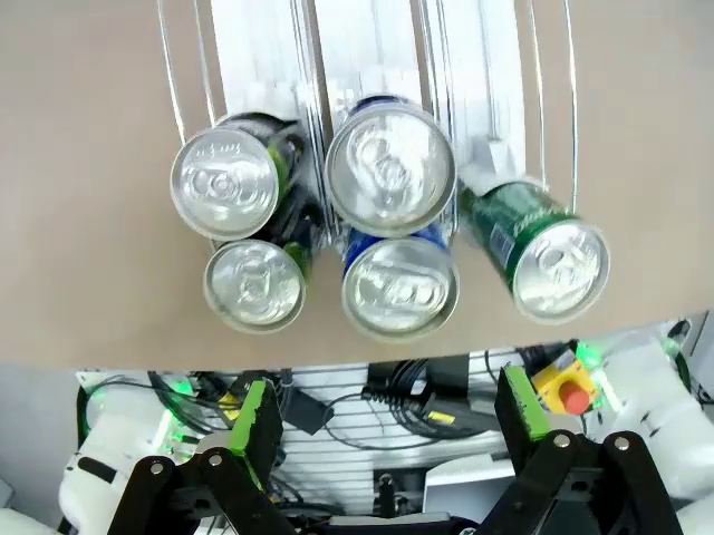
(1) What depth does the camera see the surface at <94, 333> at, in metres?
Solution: 0.370
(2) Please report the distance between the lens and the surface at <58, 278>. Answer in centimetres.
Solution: 34.1
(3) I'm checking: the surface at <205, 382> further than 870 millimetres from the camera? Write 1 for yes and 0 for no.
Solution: 0
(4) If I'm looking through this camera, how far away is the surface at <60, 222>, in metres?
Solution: 0.313
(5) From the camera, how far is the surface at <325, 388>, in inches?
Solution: 22.8
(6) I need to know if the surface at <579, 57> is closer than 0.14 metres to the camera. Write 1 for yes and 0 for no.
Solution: 0
